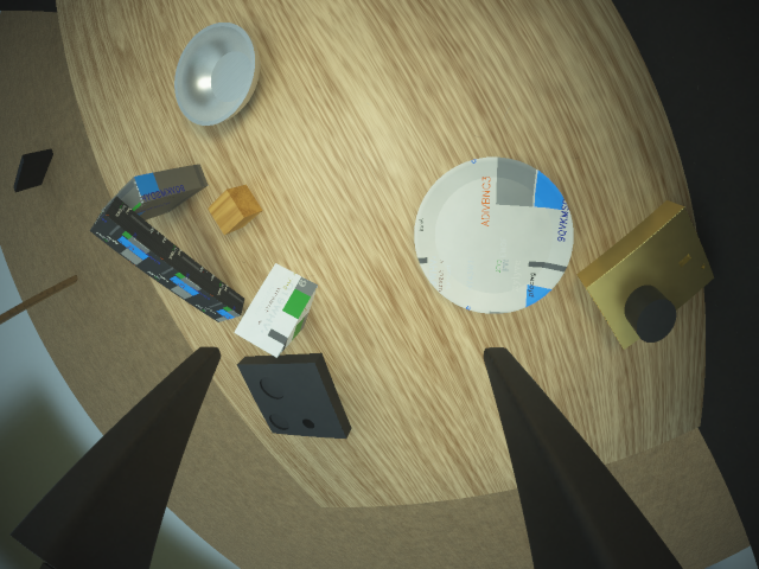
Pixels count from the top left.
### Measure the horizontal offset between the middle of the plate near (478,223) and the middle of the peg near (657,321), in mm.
166 millimeters

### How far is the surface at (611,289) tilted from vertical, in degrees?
90°

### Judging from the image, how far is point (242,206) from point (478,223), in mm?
247 millimeters

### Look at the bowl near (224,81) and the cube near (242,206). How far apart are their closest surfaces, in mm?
73 millimeters

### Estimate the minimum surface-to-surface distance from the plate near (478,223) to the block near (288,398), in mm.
176 millimeters

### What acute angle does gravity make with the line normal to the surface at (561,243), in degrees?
27°

